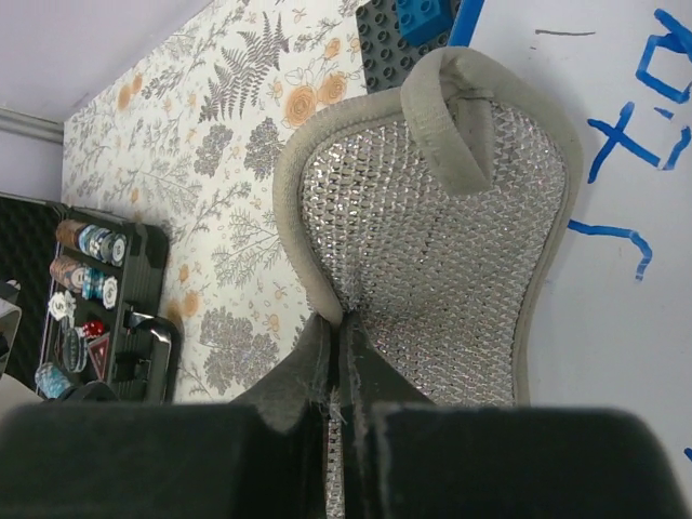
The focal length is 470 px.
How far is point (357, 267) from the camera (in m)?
0.128
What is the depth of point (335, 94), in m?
0.406
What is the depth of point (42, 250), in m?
0.672
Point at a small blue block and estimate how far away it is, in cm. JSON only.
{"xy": [421, 31], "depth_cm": 32.8}
